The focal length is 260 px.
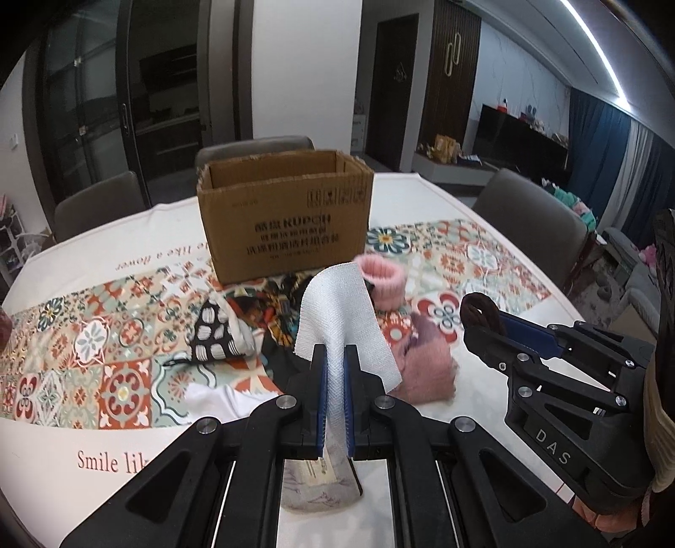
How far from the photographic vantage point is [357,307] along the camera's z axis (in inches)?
5.76

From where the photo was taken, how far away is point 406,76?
83.01 inches

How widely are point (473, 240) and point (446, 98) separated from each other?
2516 mm

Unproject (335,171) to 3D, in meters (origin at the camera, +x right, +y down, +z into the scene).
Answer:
(0.002, -0.210, 0.439)

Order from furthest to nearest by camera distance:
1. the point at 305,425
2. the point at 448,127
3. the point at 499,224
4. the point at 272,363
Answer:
the point at 448,127
the point at 499,224
the point at 272,363
the point at 305,425

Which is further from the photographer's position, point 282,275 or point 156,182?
point 156,182

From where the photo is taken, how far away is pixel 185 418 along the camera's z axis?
221 mm

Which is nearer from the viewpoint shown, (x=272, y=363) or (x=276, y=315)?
(x=272, y=363)

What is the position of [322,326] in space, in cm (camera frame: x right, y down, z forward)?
(-0.6, 2.0, 13.1)

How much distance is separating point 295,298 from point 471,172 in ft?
9.083

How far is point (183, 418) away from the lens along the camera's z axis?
22.0 cm

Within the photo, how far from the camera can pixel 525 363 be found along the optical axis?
0.097 m

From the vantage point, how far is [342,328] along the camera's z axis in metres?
0.132

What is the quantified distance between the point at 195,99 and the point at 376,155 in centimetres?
258.8

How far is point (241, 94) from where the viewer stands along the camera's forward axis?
1012mm

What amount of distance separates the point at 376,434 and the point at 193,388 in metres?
0.238

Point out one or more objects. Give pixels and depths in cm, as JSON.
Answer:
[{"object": "open cardboard box", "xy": [287, 211], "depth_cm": 31.5}, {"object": "white cloth", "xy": [338, 312], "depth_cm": 13.5}, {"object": "black-and-white dotted pouch", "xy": [220, 333], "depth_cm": 26.3}]

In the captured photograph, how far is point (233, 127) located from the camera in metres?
1.228
